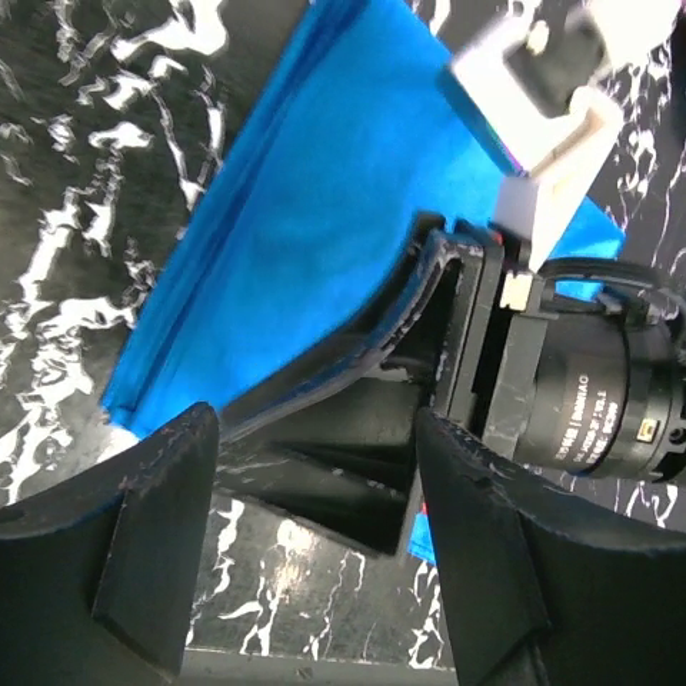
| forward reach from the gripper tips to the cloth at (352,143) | 17.9 centimeters |
